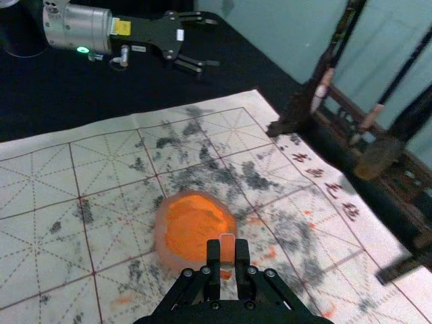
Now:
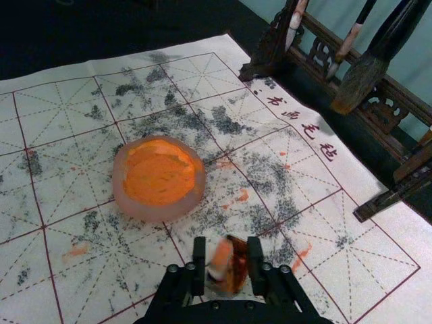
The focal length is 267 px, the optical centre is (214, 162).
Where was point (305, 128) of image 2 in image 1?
[328, 187]
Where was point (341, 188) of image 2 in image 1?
[363, 249]
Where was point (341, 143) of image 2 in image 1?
[362, 203]
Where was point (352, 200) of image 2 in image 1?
[374, 261]
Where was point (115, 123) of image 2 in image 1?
[156, 175]
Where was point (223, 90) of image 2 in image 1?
[252, 145]
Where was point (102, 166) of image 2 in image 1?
[144, 217]
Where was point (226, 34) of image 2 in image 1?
[254, 90]
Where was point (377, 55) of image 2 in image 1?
[399, 137]
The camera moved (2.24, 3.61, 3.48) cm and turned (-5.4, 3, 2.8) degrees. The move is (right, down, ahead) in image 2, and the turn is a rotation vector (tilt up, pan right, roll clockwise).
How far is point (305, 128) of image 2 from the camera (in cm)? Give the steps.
Same point in image 1: (328, 187)
Lens distortion: small
Corrected for the turn = (328, 187) rotated by (5.4, -3, -2.8) degrees = (312, 156)
Shift in y = 156 - 128 = 28 px
Pixels from centre = 156 - 162 = -6 px
Depth = (focal length * move down - pixels from centre * move ahead) / shift = (267 * 3.61 - (-6) * 3.48) / 28 = (963.87 - (-20.88)) / 28 = 984.75 / 28 = 35.2 cm
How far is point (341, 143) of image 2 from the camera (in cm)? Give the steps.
Same point in image 1: (362, 203)
Lens distortion: small
Corrected for the turn = (362, 203) rotated by (5.4, -3, -2.8) degrees = (344, 170)
Shift in y = 170 - 143 = 27 px
Pixels from centre = 170 - 162 = 8 px
Depth = (focal length * move down - pixels from centre * move ahead) / shift = (267 * 3.61 - 8 * 3.48) / 27 = (963.87 - 27.84) / 27 = 936.03 / 27 = 34.7 cm
